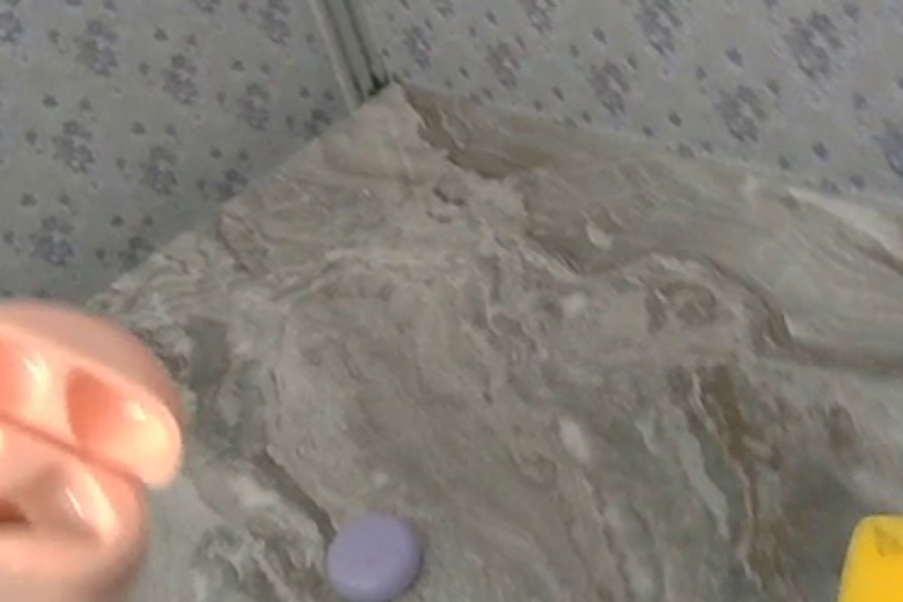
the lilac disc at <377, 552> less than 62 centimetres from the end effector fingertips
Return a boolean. true
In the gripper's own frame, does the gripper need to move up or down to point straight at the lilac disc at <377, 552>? down
